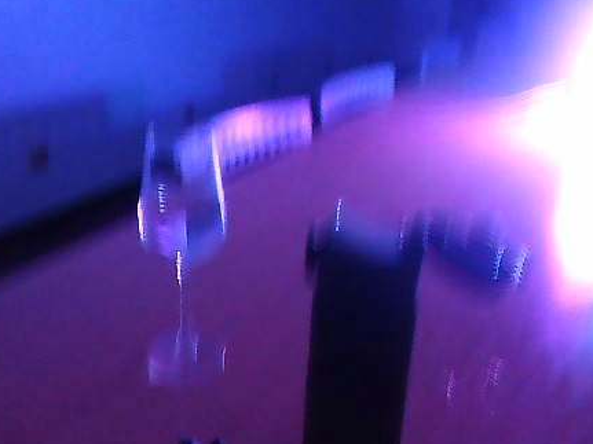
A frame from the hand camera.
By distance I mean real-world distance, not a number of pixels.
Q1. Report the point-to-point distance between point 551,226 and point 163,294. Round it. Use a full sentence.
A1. Point 163,294 lies at a distance from point 551,226 of about 20 inches.

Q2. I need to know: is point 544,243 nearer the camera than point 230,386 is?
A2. no

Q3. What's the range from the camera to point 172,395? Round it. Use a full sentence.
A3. From the lens, point 172,395 is about 21 inches away.

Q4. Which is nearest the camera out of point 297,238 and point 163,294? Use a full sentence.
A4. Of point 163,294 and point 297,238, the one nearer the lens is point 163,294.

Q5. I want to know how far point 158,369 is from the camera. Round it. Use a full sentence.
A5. From the lens, point 158,369 is about 23 inches away.

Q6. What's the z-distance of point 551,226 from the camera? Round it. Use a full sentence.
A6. The depth of point 551,226 is 34 inches.

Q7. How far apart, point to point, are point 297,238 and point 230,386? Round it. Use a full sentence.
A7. The real-world distance between point 297,238 and point 230,386 is approximately 13 inches.

